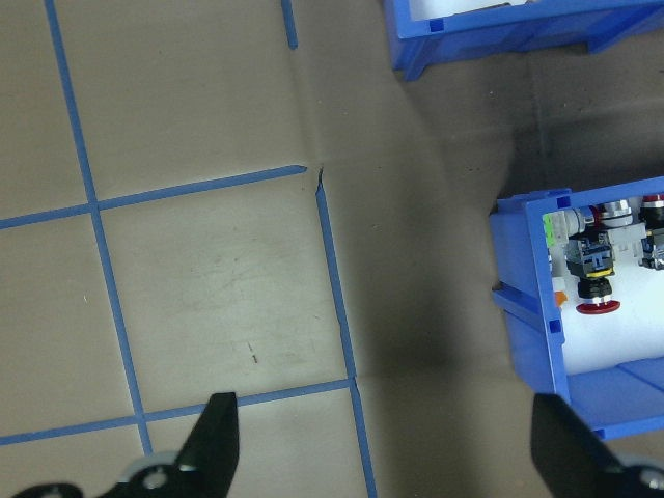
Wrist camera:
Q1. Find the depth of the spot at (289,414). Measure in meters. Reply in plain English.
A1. About 0.528 m.

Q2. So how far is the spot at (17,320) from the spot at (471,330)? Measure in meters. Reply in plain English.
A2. Just about 0.494 m.

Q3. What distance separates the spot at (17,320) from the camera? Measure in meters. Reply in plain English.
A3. Its depth is about 0.523 m.

